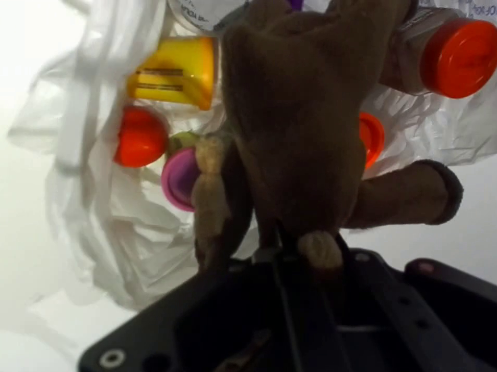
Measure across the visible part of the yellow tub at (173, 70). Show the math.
True span ≈ 4.2 cm
Opposite edges: (168, 102), (179, 37)
Apparent span = √((179 − 168)² + (102 − 37)²) = 66 px
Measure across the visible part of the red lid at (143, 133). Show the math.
True span ≈ 4.0 cm
Opposite edges: (138, 167), (147, 109)
Apparent span = √((147 − 138)² + (167 − 109)²) = 59 px
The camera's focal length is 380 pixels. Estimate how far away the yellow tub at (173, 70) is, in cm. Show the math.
Distance = focal length × true span / apparent span = 380 × 4.2 / 66 = 24.2 cm
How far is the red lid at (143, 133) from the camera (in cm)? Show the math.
Distance = focal length × true span / apparent span = 380 × 4.0 / 59 = 25.8 cm
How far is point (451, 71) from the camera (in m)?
0.225
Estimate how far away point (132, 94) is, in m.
0.261
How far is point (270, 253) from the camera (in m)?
0.130
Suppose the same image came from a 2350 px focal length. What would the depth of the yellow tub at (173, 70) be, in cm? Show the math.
Distance = focal length × true span / apparent span = 2350 × 4.2 / 66 = 149.5 cm
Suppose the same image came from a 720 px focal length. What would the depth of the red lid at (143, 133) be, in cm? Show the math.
Distance = focal length × true span / apparent span = 720 × 4.0 / 59 = 48.8 cm
